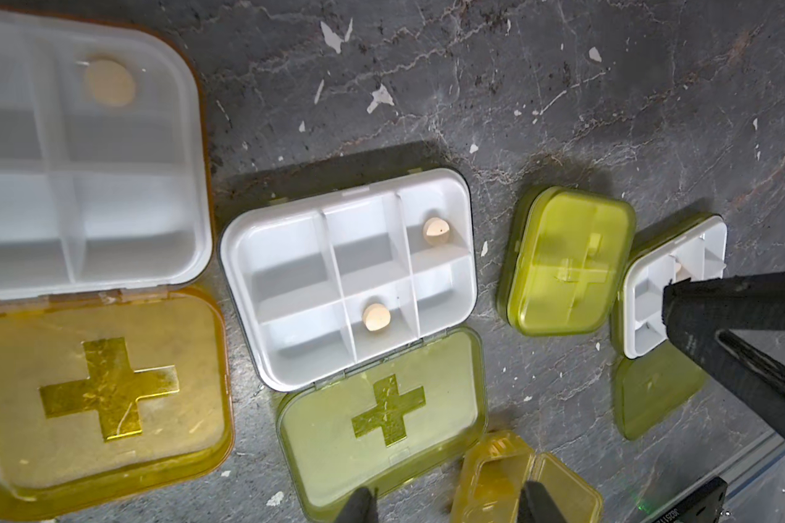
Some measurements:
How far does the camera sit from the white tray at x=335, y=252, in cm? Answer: 15 cm.
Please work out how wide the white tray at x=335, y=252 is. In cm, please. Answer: 6 cm.
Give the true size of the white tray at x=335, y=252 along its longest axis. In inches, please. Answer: 4 in.
